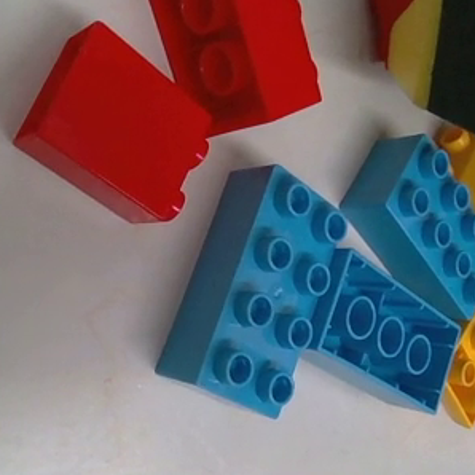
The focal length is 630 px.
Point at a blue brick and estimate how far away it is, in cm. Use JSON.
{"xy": [241, 332], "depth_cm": 16.4}
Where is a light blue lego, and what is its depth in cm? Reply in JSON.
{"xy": [407, 204], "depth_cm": 19.4}
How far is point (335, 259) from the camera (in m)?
0.180
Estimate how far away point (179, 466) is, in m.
0.179
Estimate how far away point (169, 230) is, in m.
0.173
